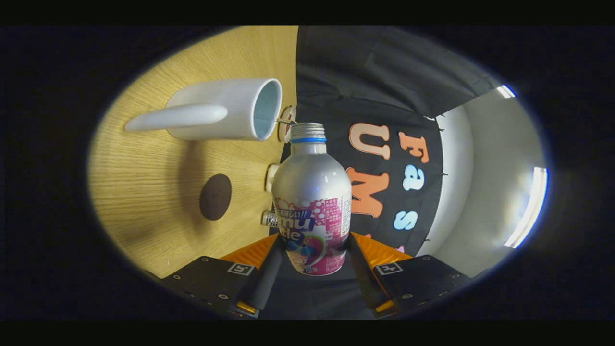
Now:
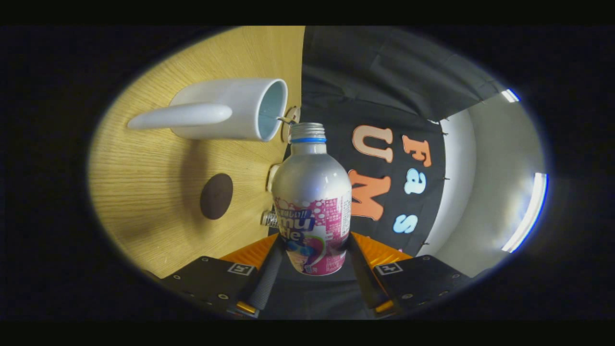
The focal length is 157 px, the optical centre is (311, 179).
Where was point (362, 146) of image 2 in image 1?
[359, 143]
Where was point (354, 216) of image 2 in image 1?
[354, 214]
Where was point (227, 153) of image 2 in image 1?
[224, 153]
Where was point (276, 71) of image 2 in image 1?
[270, 71]
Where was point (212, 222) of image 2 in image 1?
[211, 223]
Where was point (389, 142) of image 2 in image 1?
[386, 139]
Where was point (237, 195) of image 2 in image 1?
[236, 195]
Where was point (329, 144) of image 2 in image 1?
[329, 144]
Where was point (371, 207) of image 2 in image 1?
[371, 204]
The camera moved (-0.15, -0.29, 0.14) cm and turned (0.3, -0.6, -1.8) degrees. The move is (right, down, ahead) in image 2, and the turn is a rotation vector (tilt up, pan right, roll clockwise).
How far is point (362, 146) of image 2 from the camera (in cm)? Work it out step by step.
In image 1: (359, 143)
Lens distortion: too large to triangulate
Depth ≈ 84.4 cm
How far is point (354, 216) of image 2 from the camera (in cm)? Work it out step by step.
In image 1: (354, 214)
Lens distortion: too large to triangulate
Depth ≈ 89.2 cm
